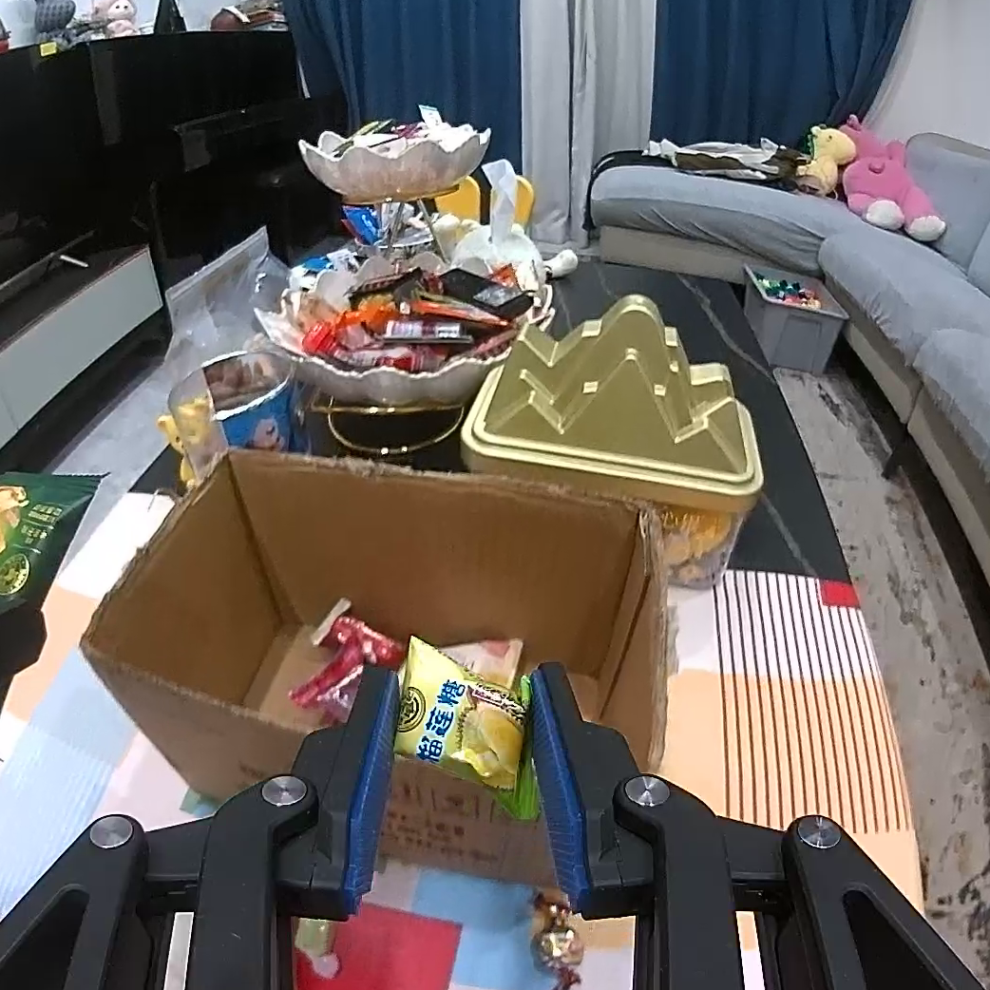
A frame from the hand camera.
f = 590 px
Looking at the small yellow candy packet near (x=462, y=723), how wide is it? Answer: Around 25 mm.
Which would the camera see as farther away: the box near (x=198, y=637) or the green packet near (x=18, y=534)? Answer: The box.
